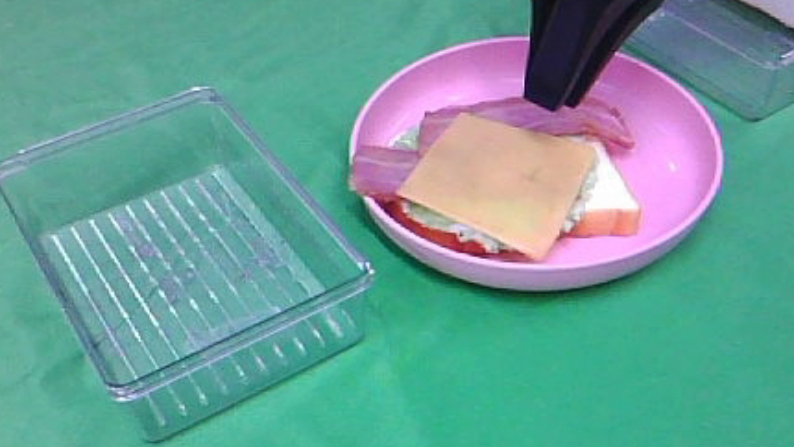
depth reading for the yellow cheese square located at column 508, row 181 = 0.497 metres.
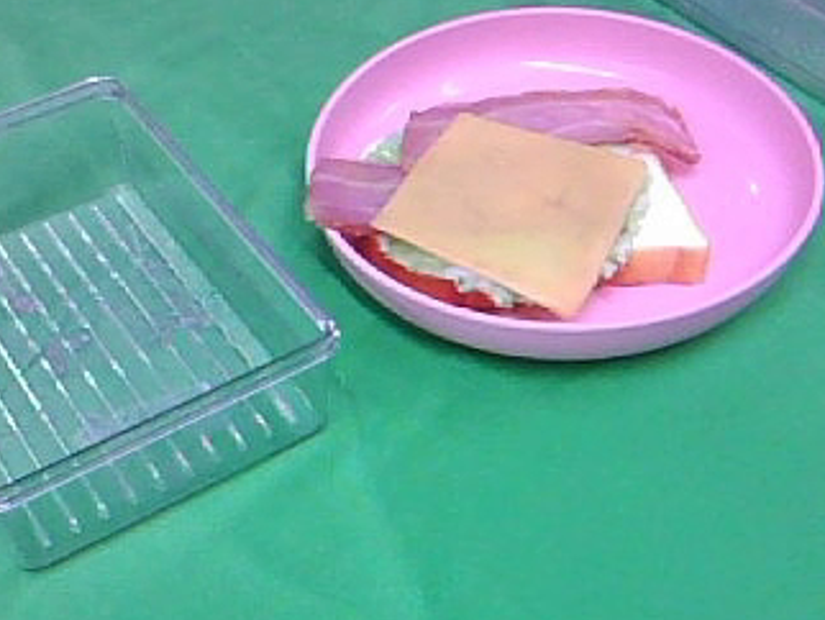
depth reading for the pink plate located at column 751, row 190 = 0.538 metres.
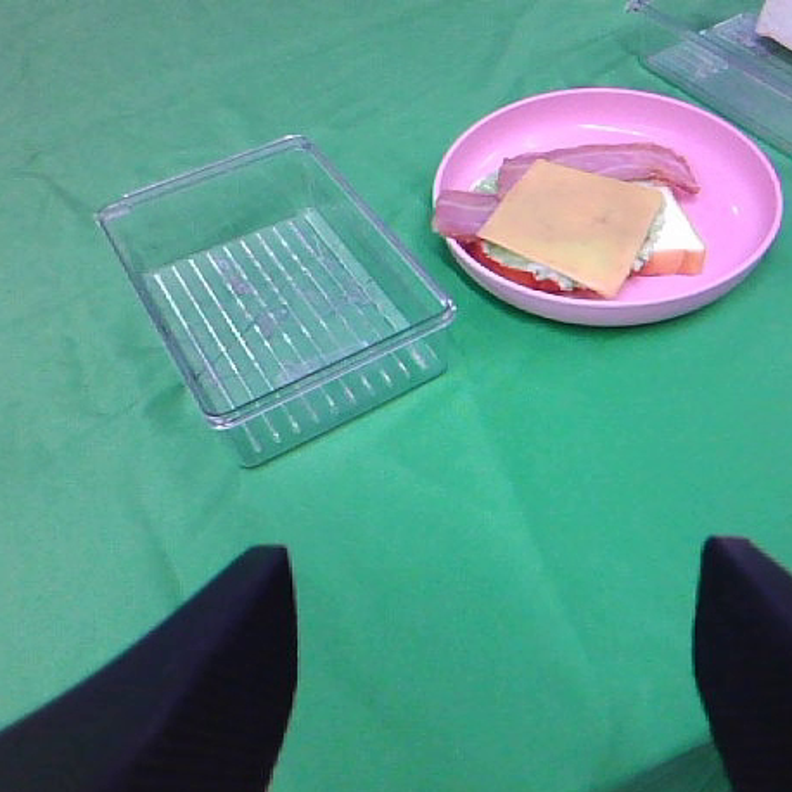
depth reading for the pink plate located at column 734, row 215 = 0.537 metres.
